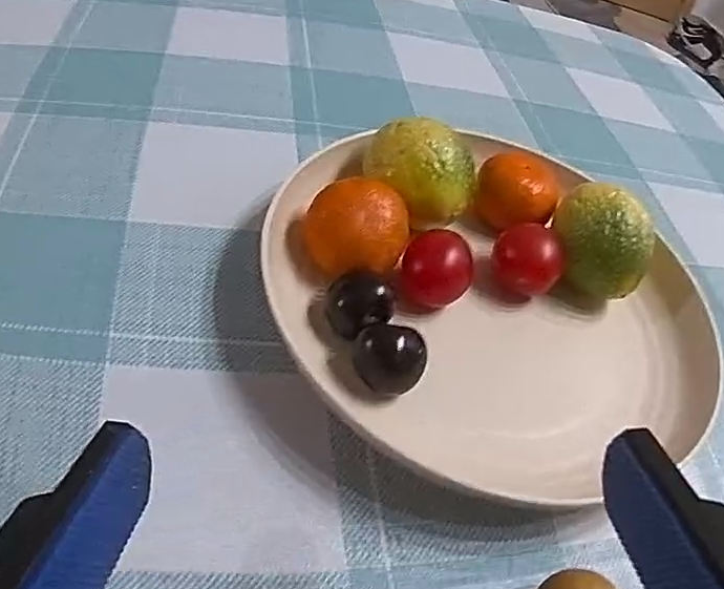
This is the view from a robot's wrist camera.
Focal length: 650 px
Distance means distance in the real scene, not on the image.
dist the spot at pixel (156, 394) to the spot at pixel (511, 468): 15 cm
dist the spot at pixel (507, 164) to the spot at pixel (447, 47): 24 cm
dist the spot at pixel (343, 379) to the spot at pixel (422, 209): 10 cm
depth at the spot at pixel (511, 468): 27 cm
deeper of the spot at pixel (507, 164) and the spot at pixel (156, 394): the spot at pixel (507, 164)
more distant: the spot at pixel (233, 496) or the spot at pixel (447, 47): the spot at pixel (447, 47)
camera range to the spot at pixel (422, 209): 32 cm
